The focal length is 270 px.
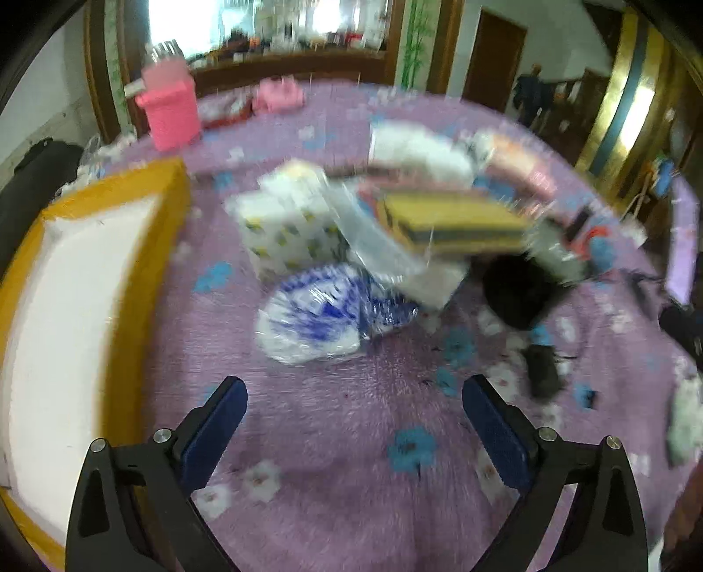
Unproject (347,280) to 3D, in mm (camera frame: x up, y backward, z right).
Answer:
(9, -123, -4)

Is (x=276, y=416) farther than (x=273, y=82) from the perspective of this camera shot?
No

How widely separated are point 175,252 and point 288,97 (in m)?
0.335

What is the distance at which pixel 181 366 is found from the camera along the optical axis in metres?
0.117

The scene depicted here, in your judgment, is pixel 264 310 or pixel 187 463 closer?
pixel 187 463

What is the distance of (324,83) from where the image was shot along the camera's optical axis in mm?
451

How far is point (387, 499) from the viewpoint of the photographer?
0.301ft

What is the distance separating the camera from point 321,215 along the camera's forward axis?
0.123m

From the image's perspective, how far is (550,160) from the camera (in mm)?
364

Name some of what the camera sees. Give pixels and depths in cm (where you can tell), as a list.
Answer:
- pink knitted cup (169, 110): 22.9 cm
- lemon-print tissue pack (286, 238): 13.0 cm
- yellow-edged white box (88, 282)
- blue-and-white tissue pack (314, 319): 11.7 cm

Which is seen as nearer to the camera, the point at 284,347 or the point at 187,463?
the point at 187,463

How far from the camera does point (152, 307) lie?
12.4 cm

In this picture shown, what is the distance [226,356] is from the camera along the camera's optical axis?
0.123 metres

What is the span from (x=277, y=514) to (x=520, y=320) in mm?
165

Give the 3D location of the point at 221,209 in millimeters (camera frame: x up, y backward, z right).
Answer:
(73, -189, -107)

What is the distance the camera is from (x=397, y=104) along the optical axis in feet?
1.304

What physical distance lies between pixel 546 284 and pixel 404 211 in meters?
0.099

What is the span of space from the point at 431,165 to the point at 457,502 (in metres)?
0.204
